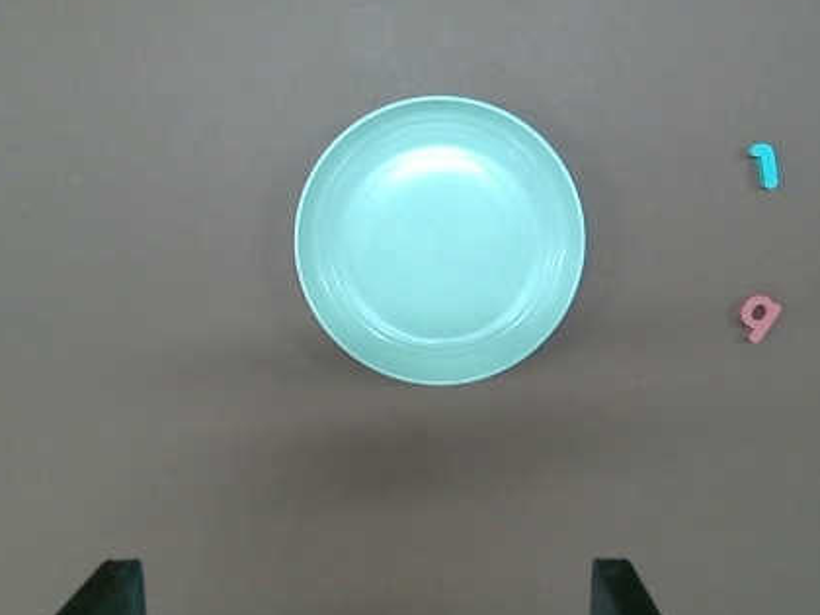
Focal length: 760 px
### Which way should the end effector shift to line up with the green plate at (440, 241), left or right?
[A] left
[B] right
[B]

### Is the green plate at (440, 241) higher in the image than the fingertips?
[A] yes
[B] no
[A]

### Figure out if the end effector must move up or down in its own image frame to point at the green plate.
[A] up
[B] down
[A]

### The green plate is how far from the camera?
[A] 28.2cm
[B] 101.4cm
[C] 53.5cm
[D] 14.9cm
[C]

